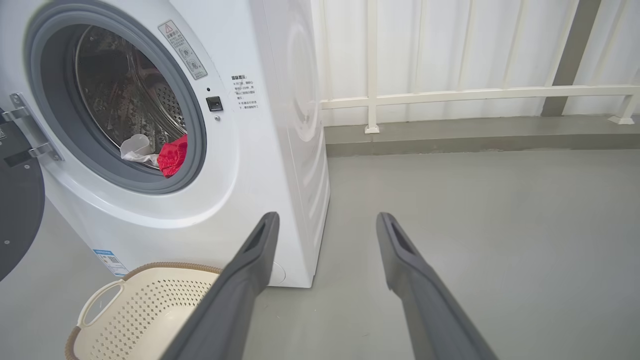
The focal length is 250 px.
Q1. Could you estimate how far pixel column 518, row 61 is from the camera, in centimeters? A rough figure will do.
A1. The depth is 107 cm.

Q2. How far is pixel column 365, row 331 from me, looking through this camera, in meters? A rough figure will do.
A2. Roughly 0.52 m.

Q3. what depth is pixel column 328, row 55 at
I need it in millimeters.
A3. It's 1160 mm away.

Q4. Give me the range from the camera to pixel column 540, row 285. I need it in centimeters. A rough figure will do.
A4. Depth: 55 cm.

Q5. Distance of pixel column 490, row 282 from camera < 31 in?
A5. yes

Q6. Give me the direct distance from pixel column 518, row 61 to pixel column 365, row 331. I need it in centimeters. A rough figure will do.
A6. About 134 cm.

